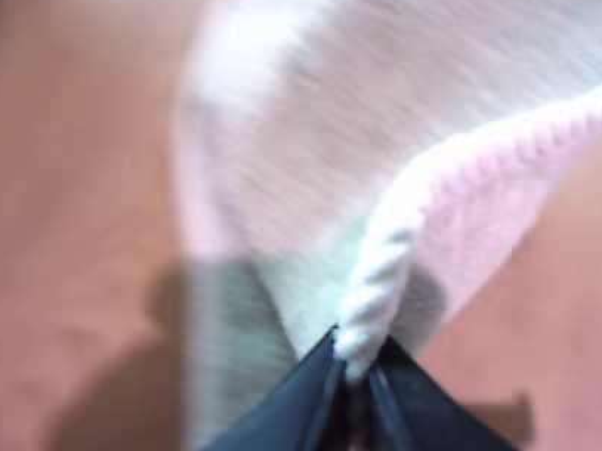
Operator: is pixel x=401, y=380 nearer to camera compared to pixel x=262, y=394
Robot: Yes
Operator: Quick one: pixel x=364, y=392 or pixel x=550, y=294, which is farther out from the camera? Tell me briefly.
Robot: Pixel x=550, y=294, by depth.
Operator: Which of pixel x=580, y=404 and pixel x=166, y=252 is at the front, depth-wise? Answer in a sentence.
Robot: Pixel x=580, y=404 is in front.
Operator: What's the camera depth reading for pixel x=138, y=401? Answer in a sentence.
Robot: It's about 12.2 inches away.
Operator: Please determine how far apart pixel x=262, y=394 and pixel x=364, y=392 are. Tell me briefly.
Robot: Just about 7.5 inches.
